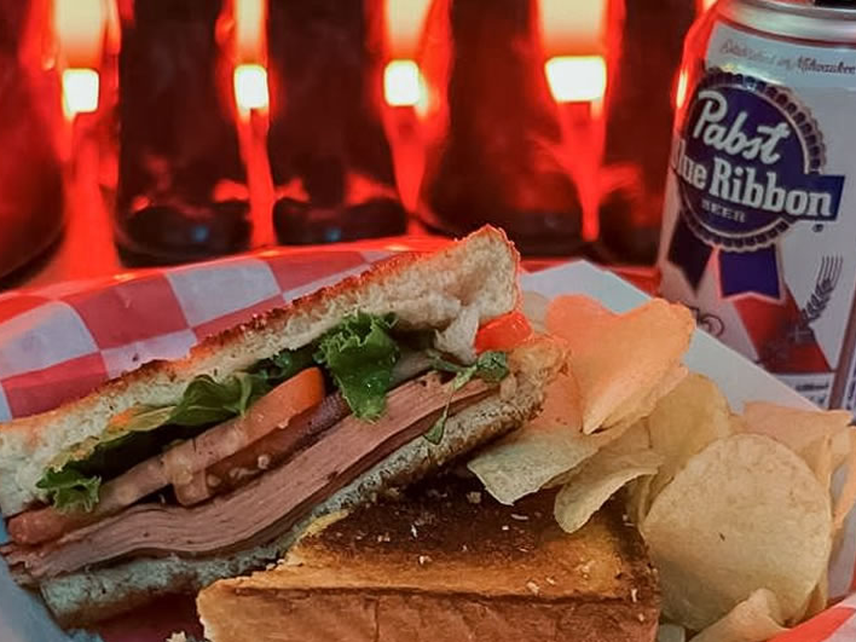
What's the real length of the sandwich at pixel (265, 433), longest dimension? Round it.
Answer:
About 13 centimeters.
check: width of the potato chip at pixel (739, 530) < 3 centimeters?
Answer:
No.
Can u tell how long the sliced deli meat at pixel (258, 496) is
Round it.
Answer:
About 12 centimeters.
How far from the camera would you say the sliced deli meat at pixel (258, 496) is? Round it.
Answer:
About 41 centimeters.
